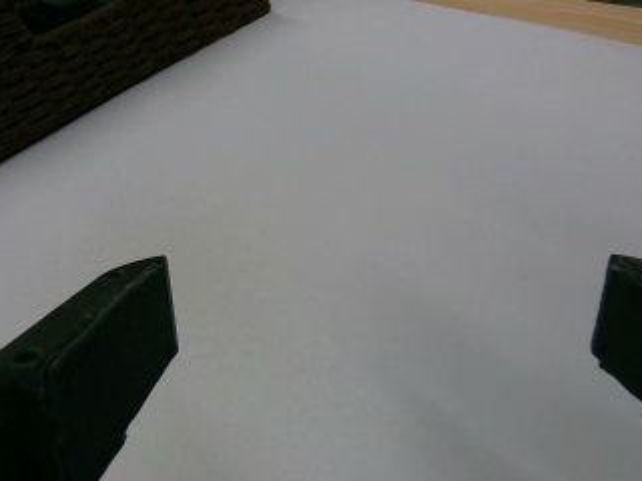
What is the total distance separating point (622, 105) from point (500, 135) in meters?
0.080

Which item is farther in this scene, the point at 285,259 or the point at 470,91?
the point at 470,91

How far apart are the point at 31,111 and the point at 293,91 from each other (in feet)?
0.754

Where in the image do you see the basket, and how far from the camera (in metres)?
(39, 81), 0.381 metres

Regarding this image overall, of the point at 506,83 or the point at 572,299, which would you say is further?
the point at 506,83

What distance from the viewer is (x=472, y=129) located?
0.932ft

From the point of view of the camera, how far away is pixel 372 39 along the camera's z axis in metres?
0.396

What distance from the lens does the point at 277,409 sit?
0.635ft

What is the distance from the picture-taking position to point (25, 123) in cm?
38.9

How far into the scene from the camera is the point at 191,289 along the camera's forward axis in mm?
251

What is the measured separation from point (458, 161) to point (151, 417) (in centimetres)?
22.0

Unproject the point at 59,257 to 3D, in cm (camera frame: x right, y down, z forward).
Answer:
(-17.2, 1.1, 29.5)

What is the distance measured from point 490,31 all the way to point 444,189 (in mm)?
192

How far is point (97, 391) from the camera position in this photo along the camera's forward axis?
0.070 metres

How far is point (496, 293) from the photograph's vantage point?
204 millimetres

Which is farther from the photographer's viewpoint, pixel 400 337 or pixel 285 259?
pixel 285 259

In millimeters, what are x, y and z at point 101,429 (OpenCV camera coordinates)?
(-35, 30, 70)

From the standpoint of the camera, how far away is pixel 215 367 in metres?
0.215
